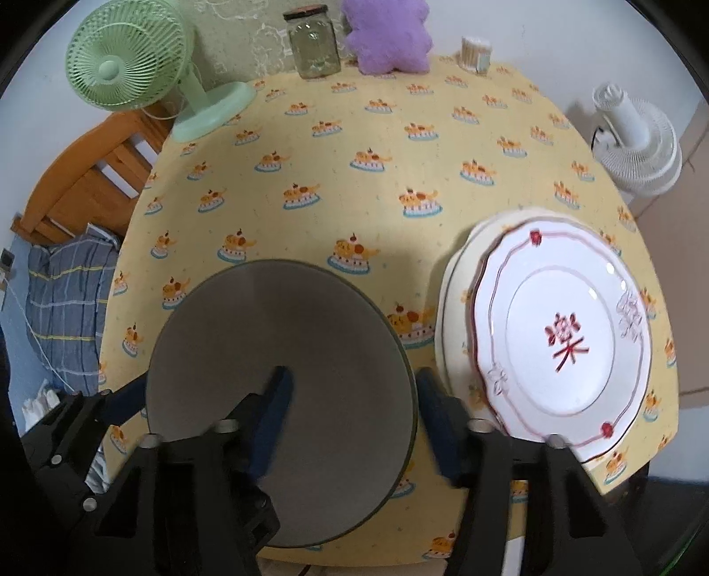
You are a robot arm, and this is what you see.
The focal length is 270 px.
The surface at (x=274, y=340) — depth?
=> Approximately 13.0 centimeters.
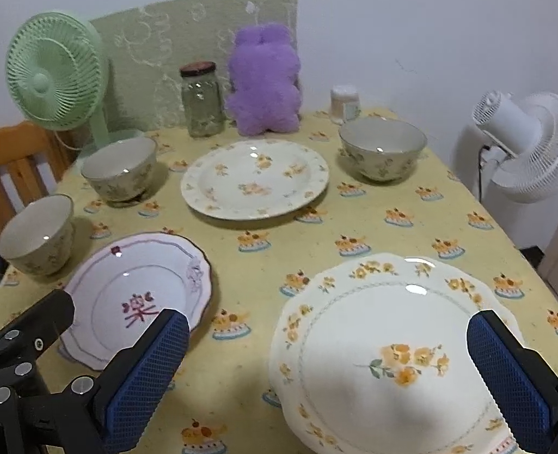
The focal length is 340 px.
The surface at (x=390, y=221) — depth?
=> Approximately 40.9 centimeters.
